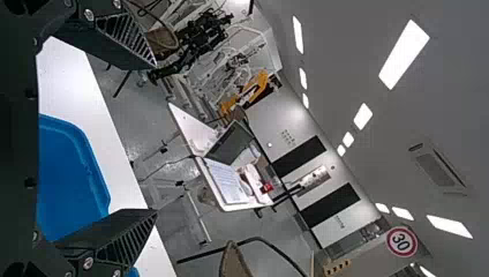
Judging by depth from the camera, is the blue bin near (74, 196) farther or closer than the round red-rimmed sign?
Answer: Closer.
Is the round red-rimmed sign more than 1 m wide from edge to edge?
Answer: Nope.
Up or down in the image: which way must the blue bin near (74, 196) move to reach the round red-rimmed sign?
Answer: Down.
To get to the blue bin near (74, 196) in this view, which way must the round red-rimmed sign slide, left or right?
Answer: Left.
